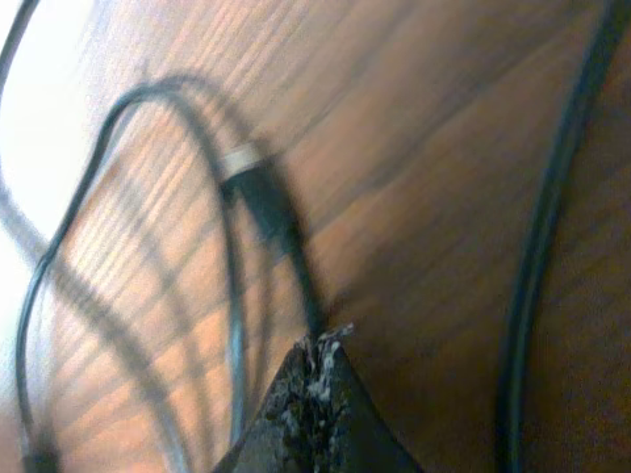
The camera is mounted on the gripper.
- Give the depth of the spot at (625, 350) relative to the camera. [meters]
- 0.069m
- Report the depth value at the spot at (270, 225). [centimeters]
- 12.4cm
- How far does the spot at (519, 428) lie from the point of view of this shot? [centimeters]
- 7.8cm
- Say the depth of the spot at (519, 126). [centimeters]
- 8.2cm
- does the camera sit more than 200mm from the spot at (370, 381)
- no
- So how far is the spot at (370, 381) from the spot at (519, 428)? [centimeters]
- 3.2cm
